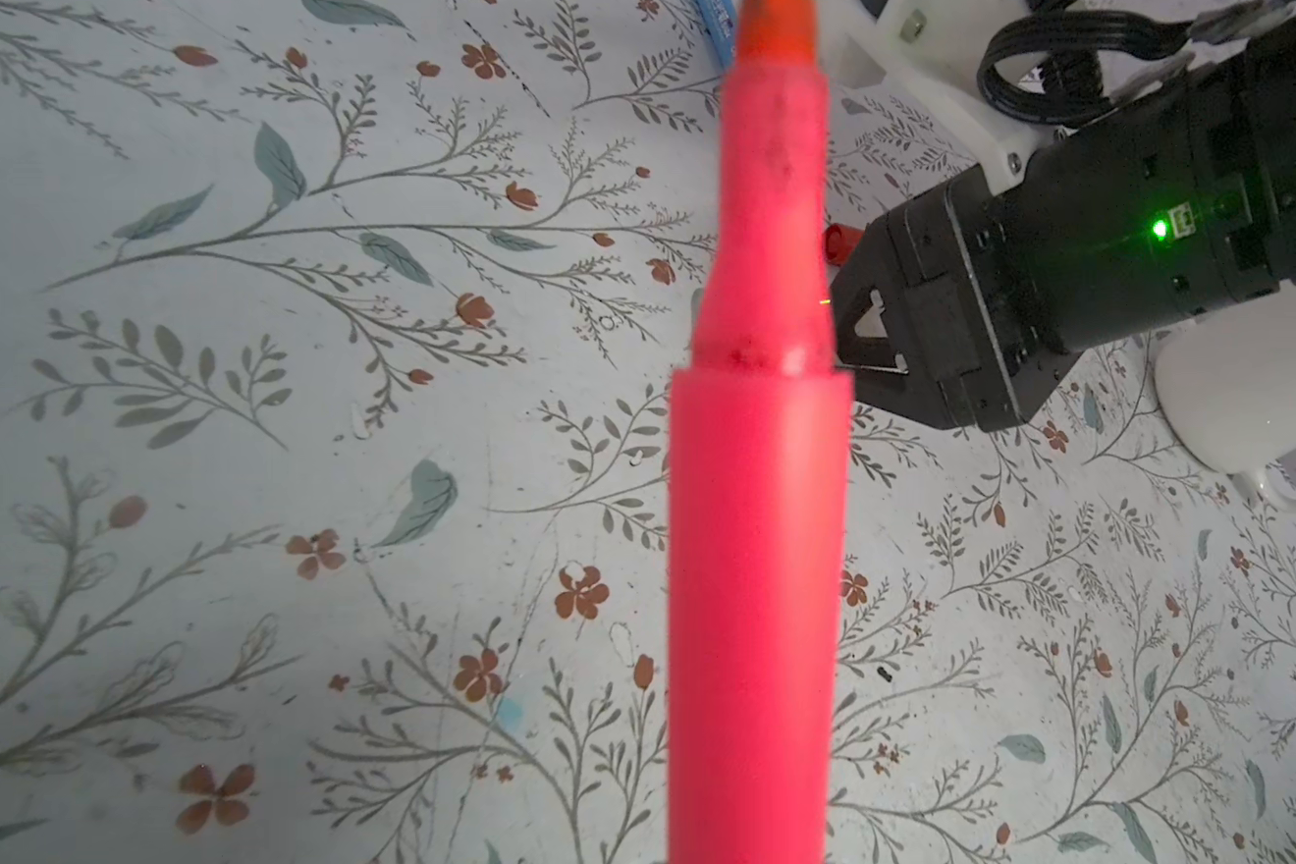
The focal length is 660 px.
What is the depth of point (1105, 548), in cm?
34.4
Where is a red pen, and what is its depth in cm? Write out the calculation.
Pixel: (762, 392)
Edge pixels: (670, 538), (843, 540)
Size in the image = √((843 - 670)² + (540 - 538)²) = 173 px
Real size ≈ 1.5 cm
Depth = focal length × real size / size in the image = 660 × 1.5 / 173 = 5.7 cm
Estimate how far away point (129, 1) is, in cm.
19.7
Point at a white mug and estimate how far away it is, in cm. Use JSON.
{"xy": [1272, 371], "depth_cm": 37.9}
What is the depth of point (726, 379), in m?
0.05
